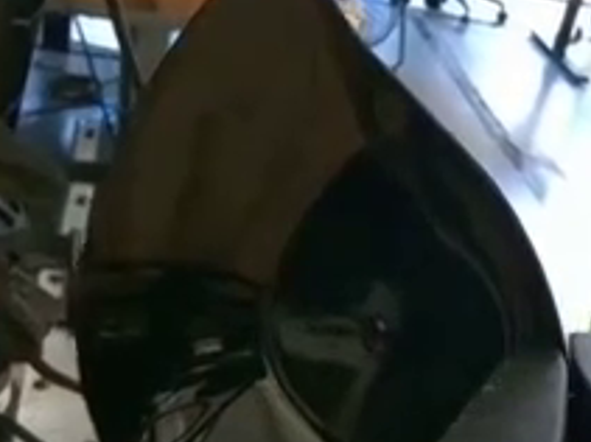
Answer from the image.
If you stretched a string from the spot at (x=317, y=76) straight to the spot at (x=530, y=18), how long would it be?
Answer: approx. 492.6 cm
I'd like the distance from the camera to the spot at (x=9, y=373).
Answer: approx. 55.8 cm
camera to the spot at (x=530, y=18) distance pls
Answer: approx. 477.2 cm
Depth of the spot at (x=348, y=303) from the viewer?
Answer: approx. 13.6 cm
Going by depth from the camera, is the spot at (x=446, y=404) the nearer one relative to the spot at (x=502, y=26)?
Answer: yes
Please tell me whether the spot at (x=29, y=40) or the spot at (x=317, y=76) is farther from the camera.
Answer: the spot at (x=29, y=40)
